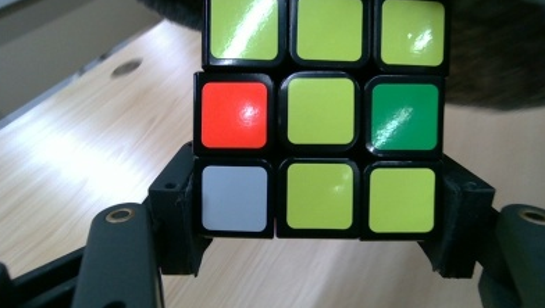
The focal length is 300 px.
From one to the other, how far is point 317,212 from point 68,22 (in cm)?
169.5

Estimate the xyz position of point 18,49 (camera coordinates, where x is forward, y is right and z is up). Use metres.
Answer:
(1.232, -1.051, 0.435)

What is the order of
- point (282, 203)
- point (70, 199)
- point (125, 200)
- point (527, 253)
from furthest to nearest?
point (70, 199), point (125, 200), point (282, 203), point (527, 253)

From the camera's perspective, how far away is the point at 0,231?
0.857 feet

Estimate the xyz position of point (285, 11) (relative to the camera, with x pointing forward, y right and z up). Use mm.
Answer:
(73, 3, 35)

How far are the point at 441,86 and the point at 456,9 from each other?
0.068 feet

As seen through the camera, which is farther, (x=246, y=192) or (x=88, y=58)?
(x=88, y=58)

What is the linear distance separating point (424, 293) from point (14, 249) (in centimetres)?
29.9

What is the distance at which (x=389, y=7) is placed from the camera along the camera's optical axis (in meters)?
0.07

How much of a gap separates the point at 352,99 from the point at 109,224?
64mm

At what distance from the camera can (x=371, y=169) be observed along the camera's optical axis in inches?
2.97

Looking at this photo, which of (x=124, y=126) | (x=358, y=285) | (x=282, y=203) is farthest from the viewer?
(x=124, y=126)

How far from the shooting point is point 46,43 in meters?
1.30

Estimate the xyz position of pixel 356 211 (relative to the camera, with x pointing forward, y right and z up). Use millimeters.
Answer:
(76, 21, -14)

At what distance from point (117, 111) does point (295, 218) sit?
1.159 ft

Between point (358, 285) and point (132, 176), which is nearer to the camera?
point (358, 285)

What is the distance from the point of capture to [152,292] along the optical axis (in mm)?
50

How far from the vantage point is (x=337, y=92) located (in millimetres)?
74

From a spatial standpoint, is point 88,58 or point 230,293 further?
point 88,58

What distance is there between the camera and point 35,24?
1.26 m

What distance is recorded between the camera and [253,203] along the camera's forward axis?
7.7 centimetres

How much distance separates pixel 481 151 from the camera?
198 mm

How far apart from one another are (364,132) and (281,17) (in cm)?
3.5
